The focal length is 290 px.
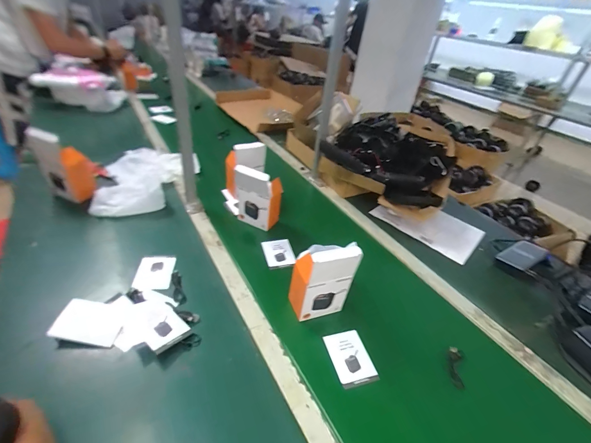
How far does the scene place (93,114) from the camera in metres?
1.25

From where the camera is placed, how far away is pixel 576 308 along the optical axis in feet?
2.10

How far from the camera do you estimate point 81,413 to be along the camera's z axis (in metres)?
0.41

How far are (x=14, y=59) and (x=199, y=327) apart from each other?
1.52 m

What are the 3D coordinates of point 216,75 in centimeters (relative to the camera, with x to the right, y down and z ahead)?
(-55.7, -103.2, 205.4)

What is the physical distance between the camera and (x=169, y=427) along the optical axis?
416 millimetres

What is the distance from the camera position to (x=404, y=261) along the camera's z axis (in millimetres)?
757

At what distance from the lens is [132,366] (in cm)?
46.2

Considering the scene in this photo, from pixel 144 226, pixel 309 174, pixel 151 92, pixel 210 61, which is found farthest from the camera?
pixel 210 61

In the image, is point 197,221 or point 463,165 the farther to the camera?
point 463,165

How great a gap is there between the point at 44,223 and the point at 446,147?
1.26m

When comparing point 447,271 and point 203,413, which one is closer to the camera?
point 203,413

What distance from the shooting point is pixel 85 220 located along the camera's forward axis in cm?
71.7

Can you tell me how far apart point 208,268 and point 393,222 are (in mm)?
558

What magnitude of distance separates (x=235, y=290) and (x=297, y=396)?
236 millimetres

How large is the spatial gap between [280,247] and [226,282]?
186 mm

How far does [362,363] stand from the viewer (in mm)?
534

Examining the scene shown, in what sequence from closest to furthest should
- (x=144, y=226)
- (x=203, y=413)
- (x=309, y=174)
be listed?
1. (x=203, y=413)
2. (x=144, y=226)
3. (x=309, y=174)

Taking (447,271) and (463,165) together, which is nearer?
(447,271)

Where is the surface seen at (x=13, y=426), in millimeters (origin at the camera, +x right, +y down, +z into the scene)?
(-287, 209, 296)

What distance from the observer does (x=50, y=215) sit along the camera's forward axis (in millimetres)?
712

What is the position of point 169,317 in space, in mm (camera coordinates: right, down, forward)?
(-229, 176, 530)

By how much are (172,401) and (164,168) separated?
0.68 metres
